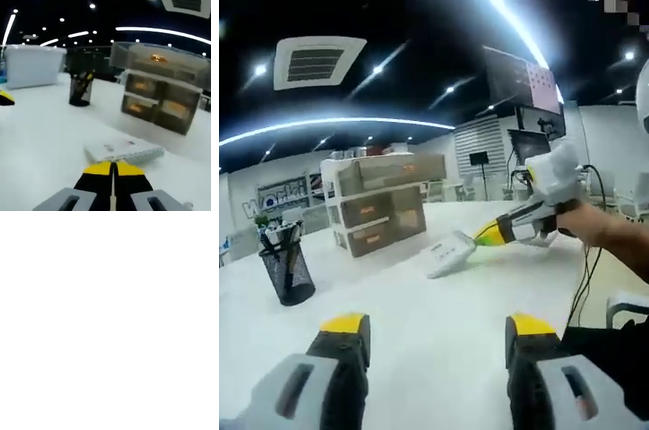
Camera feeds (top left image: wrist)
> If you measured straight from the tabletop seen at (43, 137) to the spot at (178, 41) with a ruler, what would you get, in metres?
5.261 metres
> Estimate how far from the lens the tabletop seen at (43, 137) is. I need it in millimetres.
195 millimetres
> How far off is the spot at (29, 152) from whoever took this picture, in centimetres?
14.9 centimetres
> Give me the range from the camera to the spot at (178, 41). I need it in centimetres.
344.0 centimetres
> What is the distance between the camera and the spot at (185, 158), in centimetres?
17.7 centimetres
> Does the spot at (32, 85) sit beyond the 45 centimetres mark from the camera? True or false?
true
